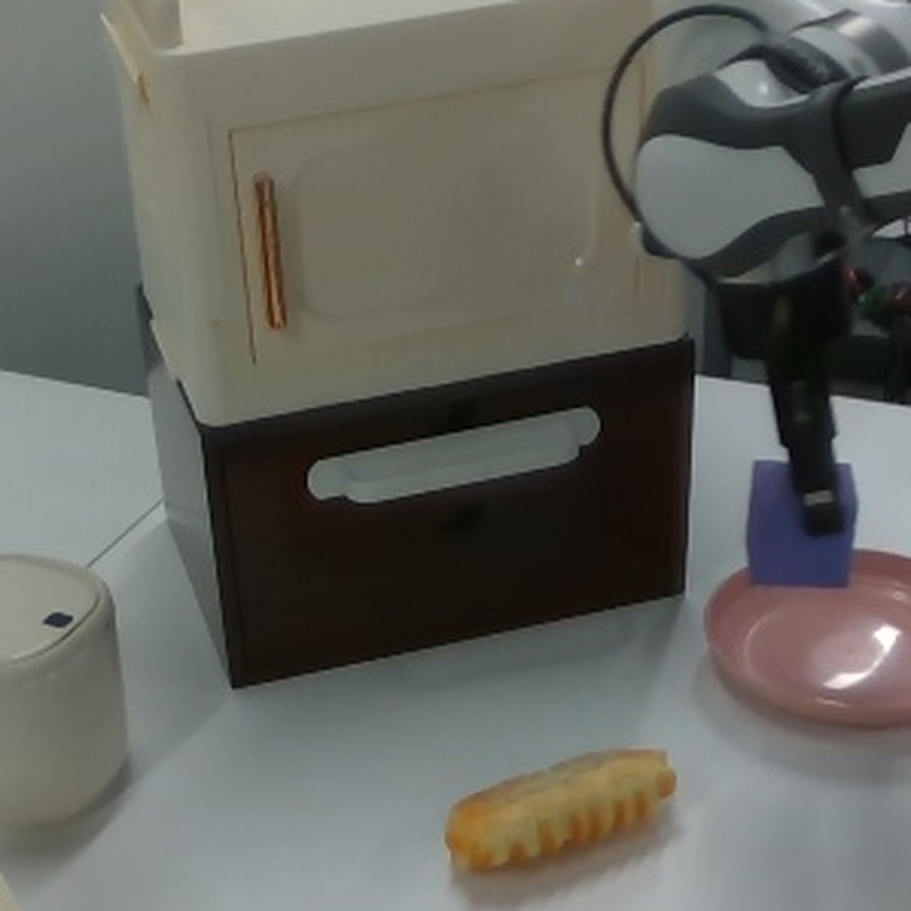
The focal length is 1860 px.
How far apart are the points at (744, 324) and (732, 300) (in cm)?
1.6
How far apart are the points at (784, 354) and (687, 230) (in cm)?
18.7
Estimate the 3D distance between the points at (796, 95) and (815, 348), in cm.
21.2
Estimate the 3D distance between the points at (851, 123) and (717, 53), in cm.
18.5
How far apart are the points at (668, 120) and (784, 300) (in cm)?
19.9
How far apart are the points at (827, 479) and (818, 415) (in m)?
0.049
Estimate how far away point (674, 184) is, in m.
0.930
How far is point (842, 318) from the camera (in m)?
1.097
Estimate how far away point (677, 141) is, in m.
0.924
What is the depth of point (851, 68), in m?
0.930
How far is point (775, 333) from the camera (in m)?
1.092
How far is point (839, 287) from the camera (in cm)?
109.0
